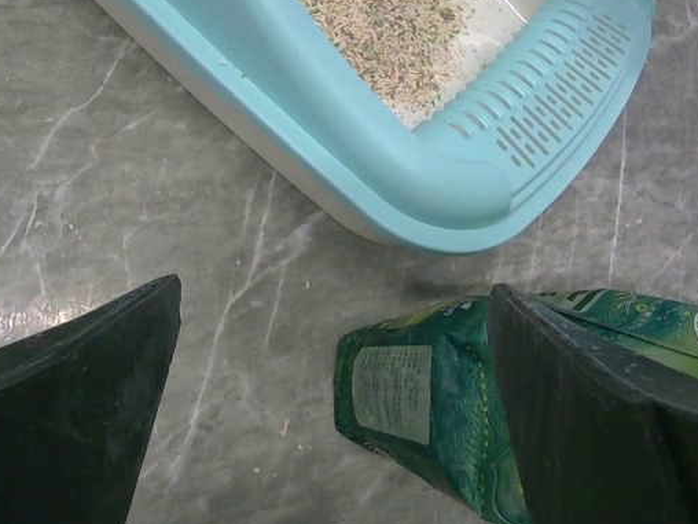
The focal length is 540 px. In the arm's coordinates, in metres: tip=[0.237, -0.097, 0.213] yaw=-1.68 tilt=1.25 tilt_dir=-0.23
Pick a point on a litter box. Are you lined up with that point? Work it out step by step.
Litter box: pixel (452, 183)
Going straight down, the gripper lands at: (232, 361)
Gap right in the picture ≈ 0.091 m
Gap up in the picture ≈ 0.084 m
Picture right, in the arm's axes = (cos(yaw), sin(yaw)) = (cos(-1.68), sin(-1.68)) = (-0.109, -0.994)
Picture up, in the arm's axes = (-sin(yaw), cos(yaw)) = (0.994, -0.109)
Move = gap right · picture right + gap up · picture up = 0.091 · (-0.109, -0.994) + 0.084 · (0.994, -0.109) = (0.074, -0.100) m
Goal = tip + move = (0.237, -0.097) + (0.074, -0.100) = (0.311, -0.197) m
Length of the move = √(0.074² + (-0.100)²) = 0.124 m
Lined up (within 0.02 m)? 0.124 ≥ 0.02, so no
